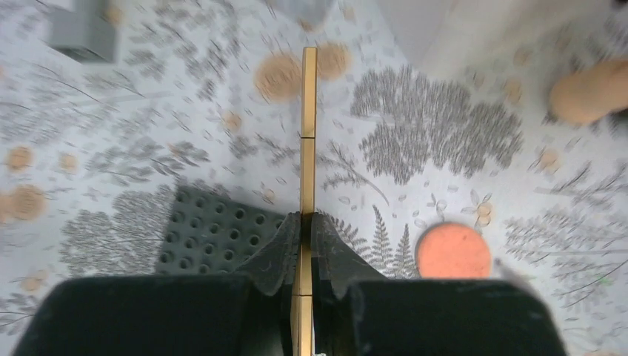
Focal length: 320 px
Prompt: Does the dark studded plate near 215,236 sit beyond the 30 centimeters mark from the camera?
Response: no

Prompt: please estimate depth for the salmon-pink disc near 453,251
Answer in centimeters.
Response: Somewhere near 23.2 centimeters.

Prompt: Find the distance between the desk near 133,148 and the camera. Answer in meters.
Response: Roughly 0.262 meters from the viewpoint.

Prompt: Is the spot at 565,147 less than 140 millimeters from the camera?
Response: no

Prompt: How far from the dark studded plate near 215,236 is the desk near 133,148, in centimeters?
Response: About 10.3 centimeters, straight-line.

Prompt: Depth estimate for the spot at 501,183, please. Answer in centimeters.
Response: About 23.7 centimeters from the camera.

